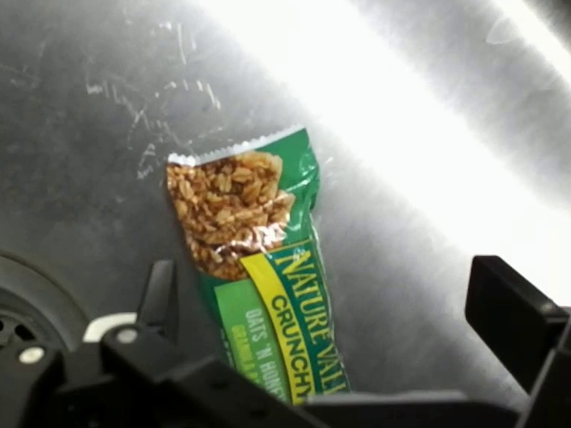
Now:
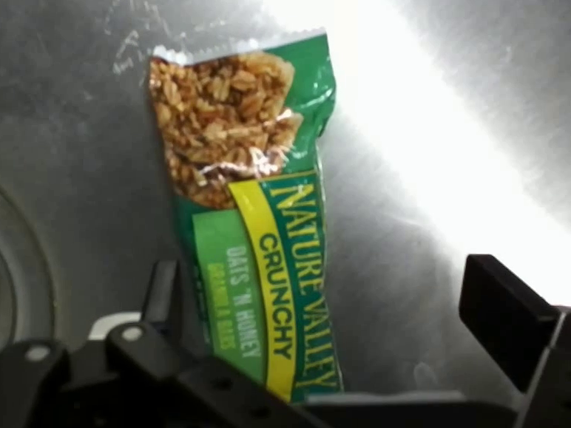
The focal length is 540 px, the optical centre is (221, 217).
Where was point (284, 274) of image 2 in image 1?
[296, 328]
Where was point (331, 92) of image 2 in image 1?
[315, 173]
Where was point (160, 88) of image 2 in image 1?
[176, 187]
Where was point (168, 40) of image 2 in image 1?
[178, 147]
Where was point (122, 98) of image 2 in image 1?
[147, 198]
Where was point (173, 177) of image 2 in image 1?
[195, 258]
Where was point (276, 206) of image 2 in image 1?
[282, 272]
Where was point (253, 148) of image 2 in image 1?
[256, 227]
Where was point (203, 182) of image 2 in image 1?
[219, 260]
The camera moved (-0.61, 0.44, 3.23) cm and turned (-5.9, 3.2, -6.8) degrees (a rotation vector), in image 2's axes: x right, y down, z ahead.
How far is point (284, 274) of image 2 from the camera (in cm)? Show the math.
Match in image 1: (296, 328)
Lens distortion: small
With the camera's turn undone = (296, 328) rotated by (5.9, -3.2, 6.8) degrees = (254, 277)
Shift in x = 254 - 284 = -30 px
Pixels from centre = 254 - 221 = 33 px
Depth = (focal length * move right - pixels from centre * move ahead) / shift = (540 * (-0.61) - 33 * 3.23) / (-30) = (-329.4 - 106.59) / (-30) = -435.99 / (-30) = 14.5 cm
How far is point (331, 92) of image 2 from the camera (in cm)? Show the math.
Match in image 1: (315, 173)
Lens distortion: small
With the camera's turn undone = (315, 173) rotated by (5.9, -3.2, 6.8) degrees = (293, 127)
Shift in x = 293 - 331 = -38 px
Pixels from centre = 293 - 221 = 72 px
Depth = (focal length * move right - pixels from centre * move ahead) / shift = (540 * (-0.61) - 72 * 3.23) / (-38) = (-329.4 - 232.56) / (-38) = -561.96 / (-38) = 14.8 cm
